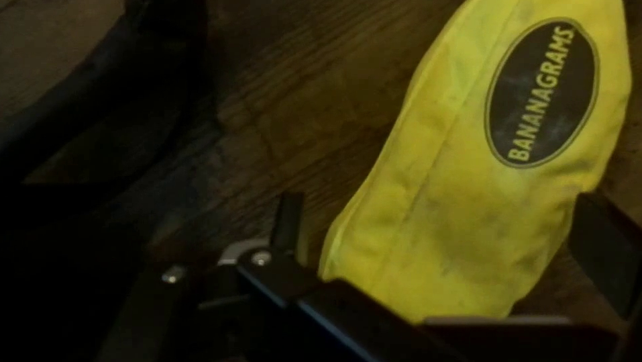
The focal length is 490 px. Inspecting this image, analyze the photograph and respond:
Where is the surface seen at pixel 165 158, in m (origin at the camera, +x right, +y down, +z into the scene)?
(-0.067, -0.010, 0.216)

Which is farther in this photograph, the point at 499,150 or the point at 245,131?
the point at 245,131

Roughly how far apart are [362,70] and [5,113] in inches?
5.78

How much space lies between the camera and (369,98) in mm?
212

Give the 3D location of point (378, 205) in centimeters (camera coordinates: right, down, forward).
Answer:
(2.2, 0.9, 18.7)

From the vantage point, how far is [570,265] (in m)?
0.238

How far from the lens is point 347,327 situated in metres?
0.085

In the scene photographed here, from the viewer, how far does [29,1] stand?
19.6 centimetres

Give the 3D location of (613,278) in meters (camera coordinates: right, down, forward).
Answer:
(0.082, 0.027, 0.133)

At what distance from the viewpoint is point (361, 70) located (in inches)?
8.21

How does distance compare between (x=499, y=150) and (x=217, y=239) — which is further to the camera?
(x=217, y=239)

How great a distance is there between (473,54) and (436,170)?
4.3 cm

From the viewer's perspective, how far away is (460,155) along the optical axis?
172 millimetres

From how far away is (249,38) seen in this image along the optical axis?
203 mm

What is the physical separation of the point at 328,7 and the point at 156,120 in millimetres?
86

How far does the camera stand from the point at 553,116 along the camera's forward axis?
16.4 centimetres

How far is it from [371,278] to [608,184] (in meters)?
0.128

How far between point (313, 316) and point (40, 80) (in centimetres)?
17.3

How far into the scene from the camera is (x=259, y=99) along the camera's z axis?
210 mm

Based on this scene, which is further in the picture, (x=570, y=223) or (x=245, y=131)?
(x=245, y=131)

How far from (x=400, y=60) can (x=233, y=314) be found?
0.135 meters
